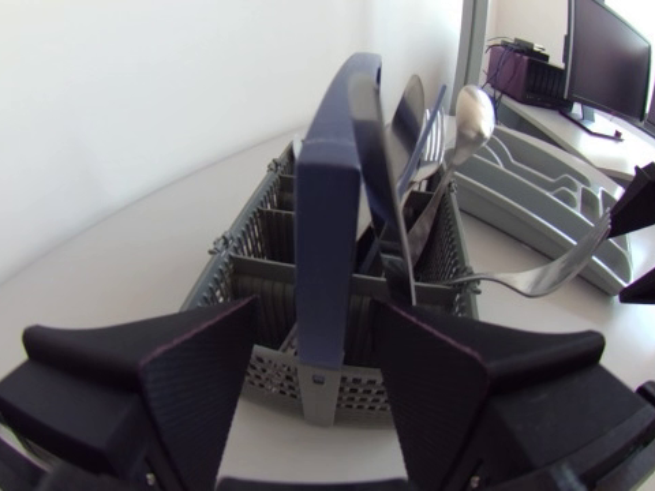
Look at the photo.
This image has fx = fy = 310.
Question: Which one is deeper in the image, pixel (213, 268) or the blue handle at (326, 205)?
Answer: It would be pixel (213, 268).

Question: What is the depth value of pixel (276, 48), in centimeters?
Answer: 49.3 centimeters from the camera.

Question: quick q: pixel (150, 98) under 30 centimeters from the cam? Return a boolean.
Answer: false

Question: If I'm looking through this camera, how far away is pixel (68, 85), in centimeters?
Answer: I'd estimate 26.1 centimeters.

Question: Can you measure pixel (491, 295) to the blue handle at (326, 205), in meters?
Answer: Roughly 0.289 meters.

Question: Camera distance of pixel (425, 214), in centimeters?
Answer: Around 23.6 centimeters.

